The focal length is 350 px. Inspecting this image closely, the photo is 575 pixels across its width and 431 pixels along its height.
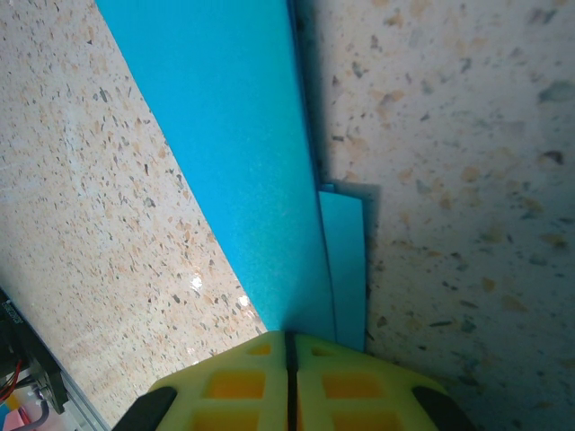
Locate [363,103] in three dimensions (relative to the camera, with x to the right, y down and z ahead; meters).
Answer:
(0.013, -0.020, 0.061)

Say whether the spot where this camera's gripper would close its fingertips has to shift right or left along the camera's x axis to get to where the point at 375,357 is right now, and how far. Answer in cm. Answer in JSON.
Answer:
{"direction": "right", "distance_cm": 1.8}

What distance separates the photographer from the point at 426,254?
6.2cm

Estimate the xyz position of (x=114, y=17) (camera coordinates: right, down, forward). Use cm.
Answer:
(-4.4, -5.1, 8.8)

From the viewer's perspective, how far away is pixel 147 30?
0.271 ft

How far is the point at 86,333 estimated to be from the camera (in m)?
0.22

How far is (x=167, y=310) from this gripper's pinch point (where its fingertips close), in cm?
6.5

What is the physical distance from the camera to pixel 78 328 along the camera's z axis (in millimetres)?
232

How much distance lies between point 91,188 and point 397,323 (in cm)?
13.4

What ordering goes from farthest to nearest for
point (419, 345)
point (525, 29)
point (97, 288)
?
point (97, 288) → point (419, 345) → point (525, 29)

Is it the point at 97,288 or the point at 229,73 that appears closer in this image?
the point at 229,73

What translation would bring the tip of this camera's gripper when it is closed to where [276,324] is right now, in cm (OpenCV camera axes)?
(-0.5, -0.7, 0.0)

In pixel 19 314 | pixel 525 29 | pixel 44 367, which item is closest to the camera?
pixel 525 29

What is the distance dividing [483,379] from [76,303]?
0.23 m

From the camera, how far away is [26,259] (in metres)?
0.27

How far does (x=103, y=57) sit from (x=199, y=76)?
2.07 inches

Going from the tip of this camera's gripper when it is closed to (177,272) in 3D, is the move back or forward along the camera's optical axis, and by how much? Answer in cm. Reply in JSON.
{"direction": "forward", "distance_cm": 2.9}

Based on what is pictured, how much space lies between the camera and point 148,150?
10.9 cm

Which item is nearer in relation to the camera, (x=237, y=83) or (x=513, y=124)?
(x=513, y=124)

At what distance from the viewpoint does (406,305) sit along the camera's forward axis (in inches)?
2.68

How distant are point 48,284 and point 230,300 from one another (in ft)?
0.68

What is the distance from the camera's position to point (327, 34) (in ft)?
0.20

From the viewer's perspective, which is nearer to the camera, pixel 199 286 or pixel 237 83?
pixel 237 83

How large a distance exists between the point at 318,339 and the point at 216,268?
39mm

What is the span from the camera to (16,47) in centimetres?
14.9

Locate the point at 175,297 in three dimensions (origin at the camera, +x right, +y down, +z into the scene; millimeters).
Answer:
(-41, 29, 129)

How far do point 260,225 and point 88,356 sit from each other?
0.23 meters
